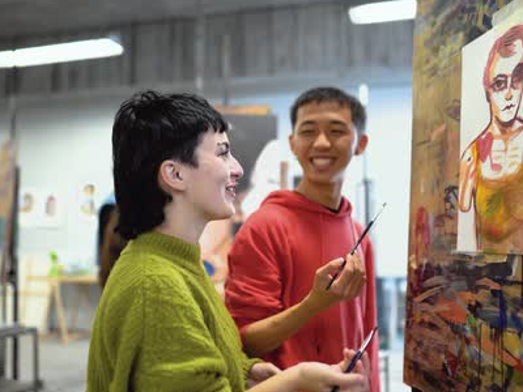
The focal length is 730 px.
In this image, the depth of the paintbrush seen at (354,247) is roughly 5.0 ft.
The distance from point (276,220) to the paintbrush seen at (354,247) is 0.9 ft.
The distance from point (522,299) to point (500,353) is 0.4 ft.
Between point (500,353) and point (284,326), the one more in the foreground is point (500,353).
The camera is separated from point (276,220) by 5.7 ft.
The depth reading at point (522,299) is 4.4 ft.
